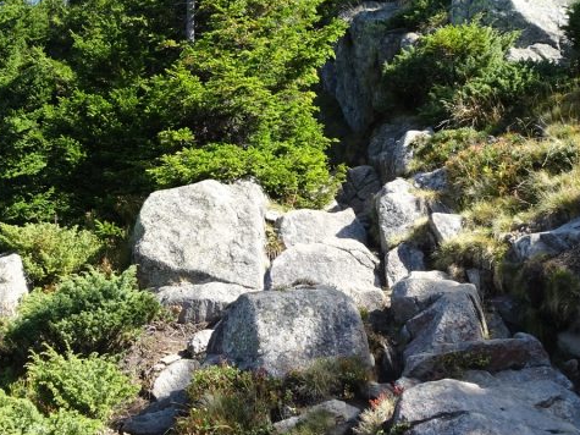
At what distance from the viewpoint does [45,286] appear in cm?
1194

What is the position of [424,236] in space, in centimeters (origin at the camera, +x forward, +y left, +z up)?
(1147, -237, -32)

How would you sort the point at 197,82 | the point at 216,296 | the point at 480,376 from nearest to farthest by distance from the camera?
the point at 480,376
the point at 216,296
the point at 197,82

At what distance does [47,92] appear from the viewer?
1700cm

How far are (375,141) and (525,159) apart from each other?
220 inches

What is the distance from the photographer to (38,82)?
55.3ft

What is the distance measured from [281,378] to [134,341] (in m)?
2.67

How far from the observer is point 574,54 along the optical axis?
14350 millimetres

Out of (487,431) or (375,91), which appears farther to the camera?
(375,91)

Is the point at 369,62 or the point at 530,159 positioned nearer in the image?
the point at 530,159

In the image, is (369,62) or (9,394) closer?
(9,394)

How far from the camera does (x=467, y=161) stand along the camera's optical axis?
12211 mm

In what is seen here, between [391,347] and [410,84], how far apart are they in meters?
8.93

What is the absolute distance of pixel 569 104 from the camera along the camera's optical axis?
12522 millimetres

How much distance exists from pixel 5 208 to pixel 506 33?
1241 centimetres

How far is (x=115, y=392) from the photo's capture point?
27.3 feet

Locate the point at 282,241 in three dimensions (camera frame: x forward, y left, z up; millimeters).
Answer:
(12352, 146, -436)

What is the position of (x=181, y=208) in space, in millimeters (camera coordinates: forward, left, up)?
(11664, 1976, 182)

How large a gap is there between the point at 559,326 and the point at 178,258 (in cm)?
602

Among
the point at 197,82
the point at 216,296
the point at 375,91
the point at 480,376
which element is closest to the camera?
the point at 480,376

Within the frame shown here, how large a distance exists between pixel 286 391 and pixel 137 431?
6.46 feet

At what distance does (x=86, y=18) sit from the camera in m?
21.5

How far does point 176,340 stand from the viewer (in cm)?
984
